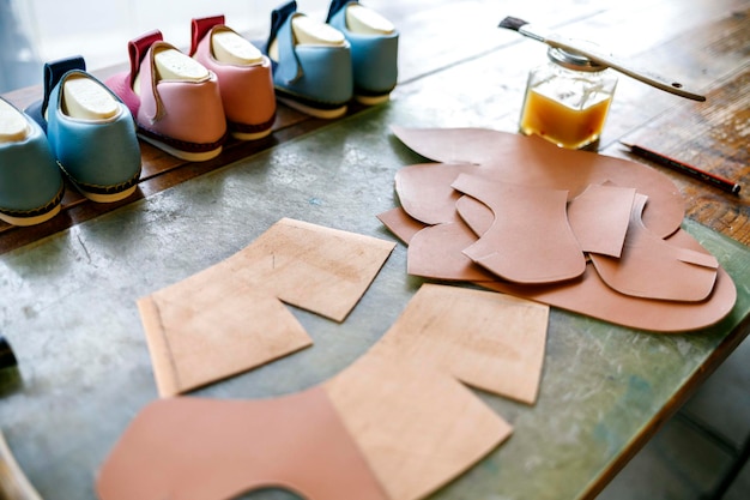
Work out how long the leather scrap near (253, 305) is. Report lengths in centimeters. 18.7cm
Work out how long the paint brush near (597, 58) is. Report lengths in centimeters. 19.0cm
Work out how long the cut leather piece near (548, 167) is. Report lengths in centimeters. 26.0cm
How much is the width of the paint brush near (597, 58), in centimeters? 1.3cm
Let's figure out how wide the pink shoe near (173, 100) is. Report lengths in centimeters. 7.6cm
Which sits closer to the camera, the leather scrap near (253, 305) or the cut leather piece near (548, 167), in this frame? the leather scrap
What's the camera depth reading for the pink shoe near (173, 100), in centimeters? 78.0cm
